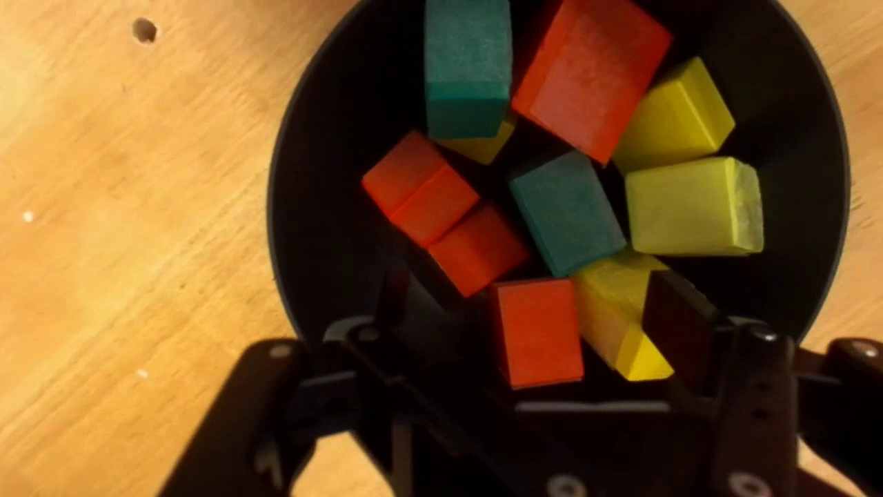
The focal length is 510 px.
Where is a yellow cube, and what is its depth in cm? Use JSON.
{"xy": [610, 304], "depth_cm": 17.1}
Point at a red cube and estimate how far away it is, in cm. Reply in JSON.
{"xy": [540, 333], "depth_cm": 17.9}
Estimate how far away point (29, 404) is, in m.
0.261
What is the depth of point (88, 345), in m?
0.248
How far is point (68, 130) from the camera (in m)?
0.217
